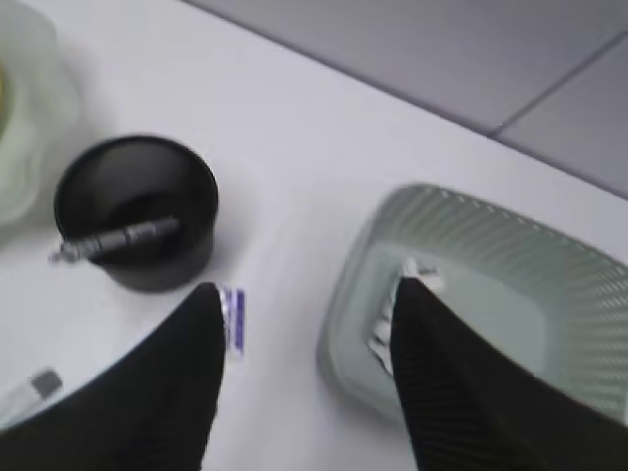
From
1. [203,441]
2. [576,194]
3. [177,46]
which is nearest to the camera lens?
[203,441]

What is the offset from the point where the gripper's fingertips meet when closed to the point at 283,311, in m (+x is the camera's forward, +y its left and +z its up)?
(0.218, 0.022, -0.040)

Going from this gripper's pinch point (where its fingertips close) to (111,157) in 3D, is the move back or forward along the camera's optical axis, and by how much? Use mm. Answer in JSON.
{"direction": "forward", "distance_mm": 151}

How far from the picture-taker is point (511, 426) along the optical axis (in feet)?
0.208

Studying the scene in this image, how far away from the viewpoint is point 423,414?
9.7cm

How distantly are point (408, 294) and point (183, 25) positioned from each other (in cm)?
35.1

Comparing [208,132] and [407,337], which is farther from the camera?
[208,132]

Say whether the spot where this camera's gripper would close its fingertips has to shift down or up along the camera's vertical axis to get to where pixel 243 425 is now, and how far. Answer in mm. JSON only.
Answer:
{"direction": "down", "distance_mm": 110}

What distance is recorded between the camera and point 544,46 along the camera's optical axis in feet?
1.069

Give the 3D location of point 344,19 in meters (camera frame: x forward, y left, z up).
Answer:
(0.356, -0.021, 0.147)

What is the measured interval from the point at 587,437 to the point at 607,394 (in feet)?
1.020

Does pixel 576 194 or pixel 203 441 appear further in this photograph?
pixel 576 194

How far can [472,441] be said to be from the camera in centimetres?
7.0

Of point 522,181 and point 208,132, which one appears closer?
point 208,132

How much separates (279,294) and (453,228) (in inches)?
5.26

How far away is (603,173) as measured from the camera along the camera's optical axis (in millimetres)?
418

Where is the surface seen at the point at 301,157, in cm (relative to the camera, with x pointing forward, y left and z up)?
(37.5, 1.1, 4.7)

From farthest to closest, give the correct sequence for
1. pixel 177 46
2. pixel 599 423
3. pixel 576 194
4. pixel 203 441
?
pixel 576 194 → pixel 177 46 → pixel 203 441 → pixel 599 423

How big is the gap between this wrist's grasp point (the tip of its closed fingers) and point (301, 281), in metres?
0.227

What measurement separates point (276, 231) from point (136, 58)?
0.564ft

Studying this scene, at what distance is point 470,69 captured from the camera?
0.367 meters

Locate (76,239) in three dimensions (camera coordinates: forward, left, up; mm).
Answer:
(251, 124, -11)

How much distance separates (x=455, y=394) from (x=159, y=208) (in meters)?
0.284

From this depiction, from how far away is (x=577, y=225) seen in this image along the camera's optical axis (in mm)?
414

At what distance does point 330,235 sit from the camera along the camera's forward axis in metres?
0.361

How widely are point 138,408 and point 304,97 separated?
345mm

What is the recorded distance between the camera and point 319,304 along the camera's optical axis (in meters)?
0.346
